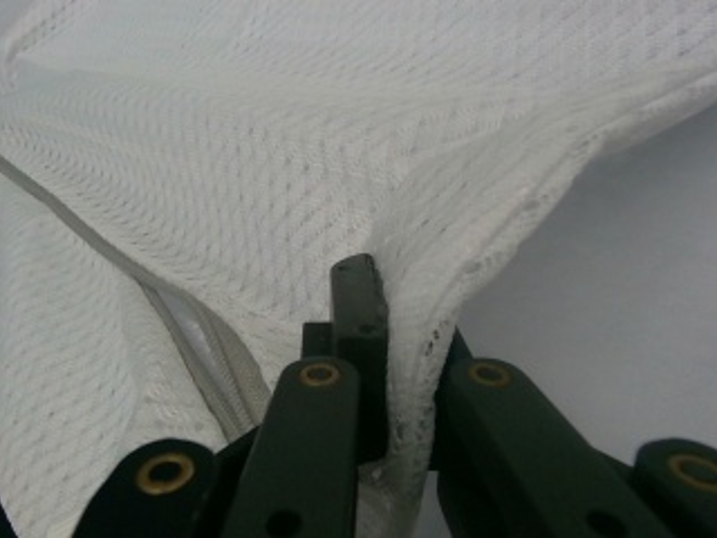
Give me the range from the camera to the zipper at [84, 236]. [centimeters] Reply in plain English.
From the viewpoint of this photo, the zipper at [84, 236] is 20 cm away.

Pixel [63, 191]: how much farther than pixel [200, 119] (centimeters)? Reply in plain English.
In this image, pixel [63, 191] is behind pixel [200, 119] by roughly 3 cm.

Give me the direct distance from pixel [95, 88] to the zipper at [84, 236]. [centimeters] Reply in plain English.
The distance from pixel [95, 88] to the zipper at [84, 236] is 8 cm.

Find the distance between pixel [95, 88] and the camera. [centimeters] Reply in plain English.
Along the camera's viewing axis, pixel [95, 88] is 23 cm out.

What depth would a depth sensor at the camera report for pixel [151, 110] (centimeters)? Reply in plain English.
The camera is separated from pixel [151, 110] by 21 cm.

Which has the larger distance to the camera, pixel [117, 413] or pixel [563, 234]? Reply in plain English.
Out of pixel [117, 413] and pixel [563, 234], the one further from the camera is pixel [117, 413].

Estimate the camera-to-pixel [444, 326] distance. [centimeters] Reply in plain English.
The depth of pixel [444, 326] is 8 cm.

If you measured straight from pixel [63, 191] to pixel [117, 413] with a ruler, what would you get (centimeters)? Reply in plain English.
The straight-line distance between pixel [63, 191] and pixel [117, 413] is 12 cm.

